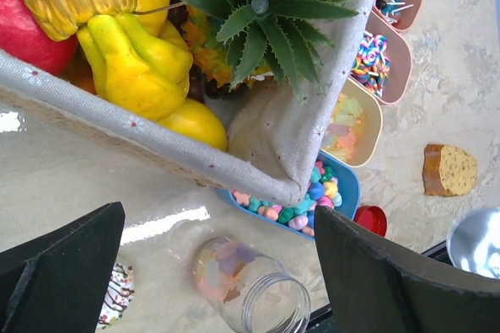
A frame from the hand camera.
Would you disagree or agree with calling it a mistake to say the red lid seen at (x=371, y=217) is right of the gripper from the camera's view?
Disagree
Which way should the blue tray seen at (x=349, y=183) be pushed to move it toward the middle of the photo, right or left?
Left
